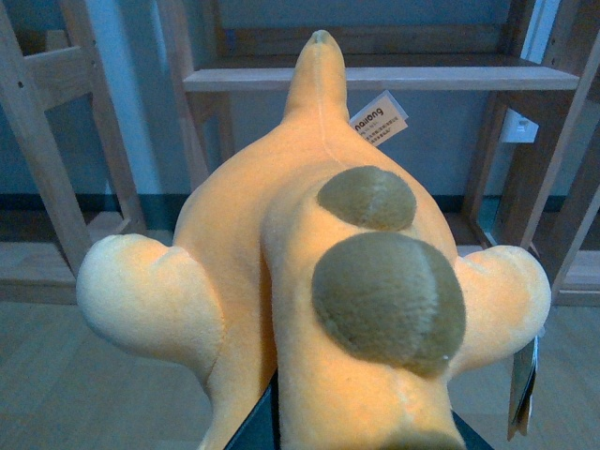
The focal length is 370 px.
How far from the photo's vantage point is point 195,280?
12.3 cm

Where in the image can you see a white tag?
(380, 121)

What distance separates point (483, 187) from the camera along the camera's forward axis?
3.309 ft

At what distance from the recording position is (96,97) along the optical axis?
883 millimetres

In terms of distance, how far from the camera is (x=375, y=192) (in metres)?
0.07

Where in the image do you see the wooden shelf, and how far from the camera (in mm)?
(376, 80), 597 mm

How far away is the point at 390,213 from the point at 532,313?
10.5cm

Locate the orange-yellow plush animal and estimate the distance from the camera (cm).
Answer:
(319, 281), 6.4 cm

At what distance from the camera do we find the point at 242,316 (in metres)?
0.12

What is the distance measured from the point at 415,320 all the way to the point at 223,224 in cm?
8.5

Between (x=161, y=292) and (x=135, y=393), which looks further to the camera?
(x=135, y=393)

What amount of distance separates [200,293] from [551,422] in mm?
768

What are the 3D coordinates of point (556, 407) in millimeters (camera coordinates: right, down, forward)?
(462, 322, 666)

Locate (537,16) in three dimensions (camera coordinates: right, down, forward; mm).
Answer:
(463, -415, 720)

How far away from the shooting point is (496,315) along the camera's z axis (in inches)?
5.40

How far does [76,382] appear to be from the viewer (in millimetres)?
715

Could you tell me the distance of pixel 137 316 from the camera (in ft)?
0.39

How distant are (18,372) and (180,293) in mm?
848

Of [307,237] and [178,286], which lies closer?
[307,237]

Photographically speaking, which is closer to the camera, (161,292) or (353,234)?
(353,234)
